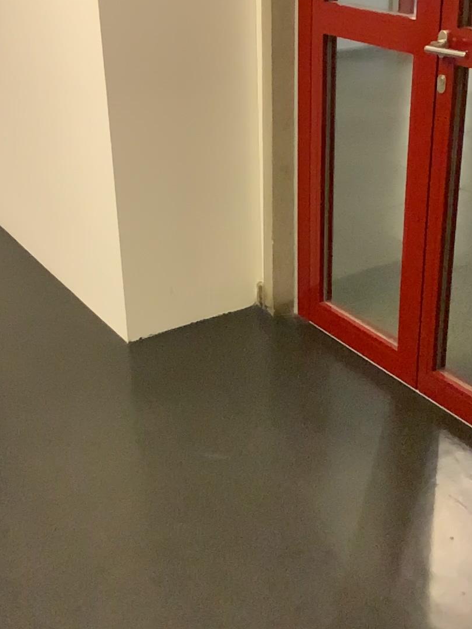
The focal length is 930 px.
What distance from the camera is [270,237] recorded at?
3259 millimetres

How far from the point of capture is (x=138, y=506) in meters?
2.40

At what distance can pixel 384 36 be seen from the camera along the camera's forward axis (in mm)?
2573

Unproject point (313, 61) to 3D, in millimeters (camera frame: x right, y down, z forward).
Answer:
(238, -771, 2810)

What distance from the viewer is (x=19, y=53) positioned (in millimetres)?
3383

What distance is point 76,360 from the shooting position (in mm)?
3080

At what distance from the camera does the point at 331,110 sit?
2965mm

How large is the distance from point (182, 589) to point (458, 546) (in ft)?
2.17

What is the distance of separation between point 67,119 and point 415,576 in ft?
6.04

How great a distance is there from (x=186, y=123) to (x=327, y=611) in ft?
5.29

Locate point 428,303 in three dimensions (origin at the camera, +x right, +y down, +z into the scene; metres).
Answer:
(0.56, -0.03, 2.72)

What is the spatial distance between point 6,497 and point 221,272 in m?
1.18

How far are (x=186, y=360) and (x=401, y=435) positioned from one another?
78cm

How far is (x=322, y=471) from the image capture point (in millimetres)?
2522

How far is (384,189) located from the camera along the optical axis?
141 inches

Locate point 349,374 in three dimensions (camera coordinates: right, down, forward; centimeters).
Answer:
(36, 19, 296)

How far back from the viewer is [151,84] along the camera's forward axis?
2.86 m
